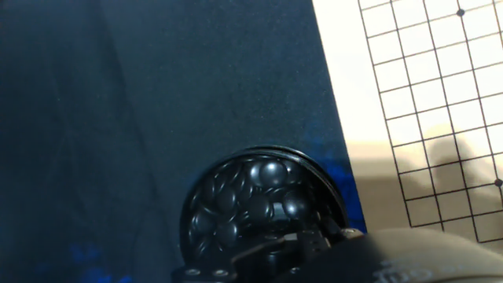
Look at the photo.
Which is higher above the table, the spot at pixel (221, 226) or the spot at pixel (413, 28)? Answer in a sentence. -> The spot at pixel (221, 226) is higher.
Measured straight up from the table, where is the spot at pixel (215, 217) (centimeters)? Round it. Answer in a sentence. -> Its height is 4 centimeters.
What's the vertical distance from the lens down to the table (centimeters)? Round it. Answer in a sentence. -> The camera is at 30 centimeters.
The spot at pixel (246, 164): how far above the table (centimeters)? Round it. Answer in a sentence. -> Its height is 4 centimeters.
